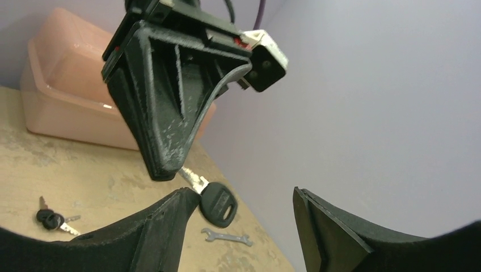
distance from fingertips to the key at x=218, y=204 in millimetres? 23
